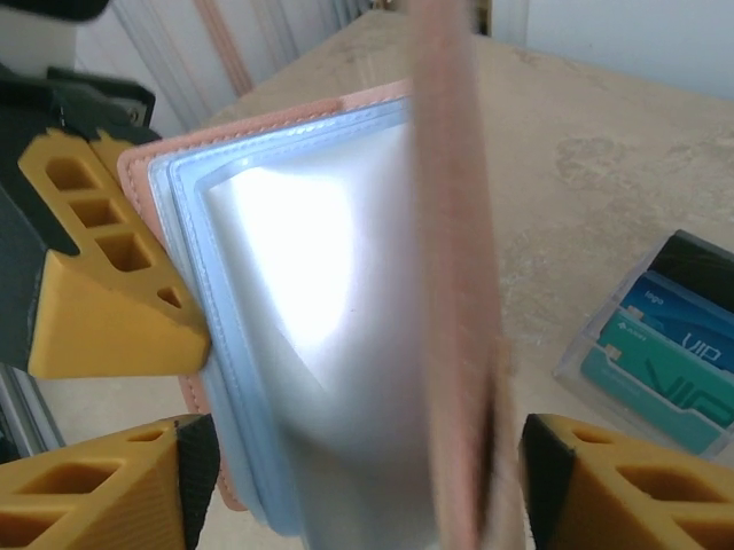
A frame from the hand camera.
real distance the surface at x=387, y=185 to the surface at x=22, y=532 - 8 centimeters.
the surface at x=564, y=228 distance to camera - 43 centimeters.
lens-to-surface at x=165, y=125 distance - 70 centimeters.
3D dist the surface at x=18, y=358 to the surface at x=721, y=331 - 36 centimeters.
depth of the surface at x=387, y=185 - 9 centimeters.
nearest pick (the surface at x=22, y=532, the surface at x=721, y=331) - The surface at x=22, y=532.
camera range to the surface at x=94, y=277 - 10 centimeters.
